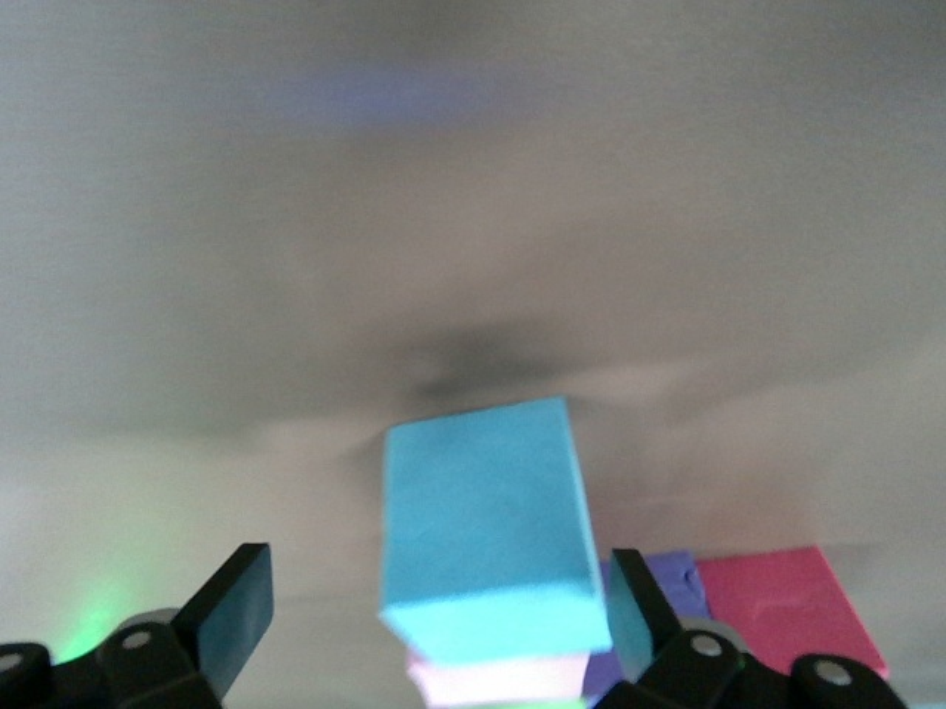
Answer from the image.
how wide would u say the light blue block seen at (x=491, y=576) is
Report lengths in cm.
5.8 centimeters

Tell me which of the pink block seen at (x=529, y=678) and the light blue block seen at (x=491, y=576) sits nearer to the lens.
the light blue block

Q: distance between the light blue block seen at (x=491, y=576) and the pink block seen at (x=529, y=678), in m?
0.087 meters

